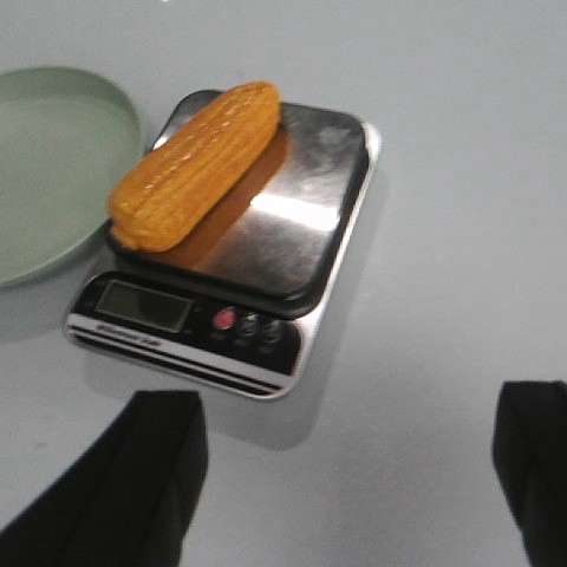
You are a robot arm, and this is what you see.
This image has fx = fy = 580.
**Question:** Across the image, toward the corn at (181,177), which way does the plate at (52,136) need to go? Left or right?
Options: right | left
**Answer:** right

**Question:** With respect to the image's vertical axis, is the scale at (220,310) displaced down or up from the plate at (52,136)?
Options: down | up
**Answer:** down

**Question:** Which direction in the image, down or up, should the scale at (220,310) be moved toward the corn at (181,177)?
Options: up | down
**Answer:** up

